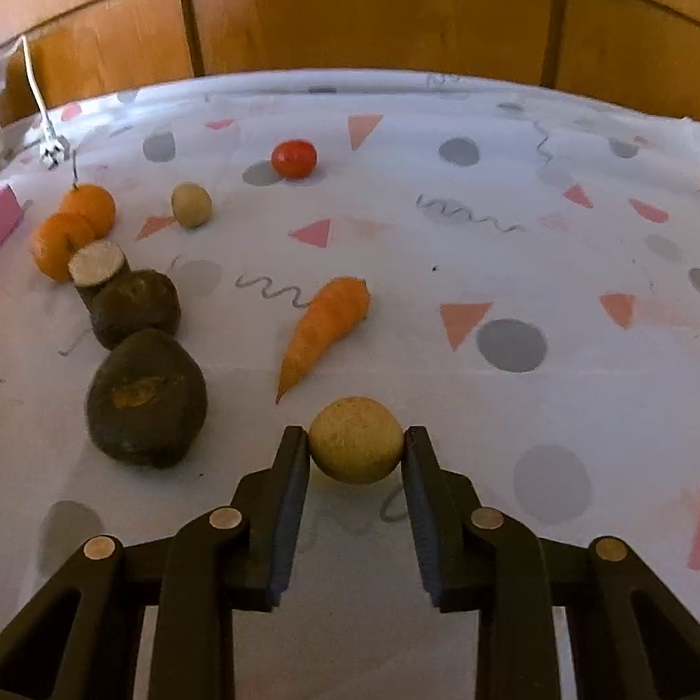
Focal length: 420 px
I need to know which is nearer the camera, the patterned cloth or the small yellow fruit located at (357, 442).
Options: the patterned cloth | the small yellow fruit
the small yellow fruit
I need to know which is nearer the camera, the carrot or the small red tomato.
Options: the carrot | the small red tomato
the carrot
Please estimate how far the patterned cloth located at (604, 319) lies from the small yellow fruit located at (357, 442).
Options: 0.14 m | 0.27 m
0.14 m
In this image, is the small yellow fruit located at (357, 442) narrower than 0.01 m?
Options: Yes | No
No
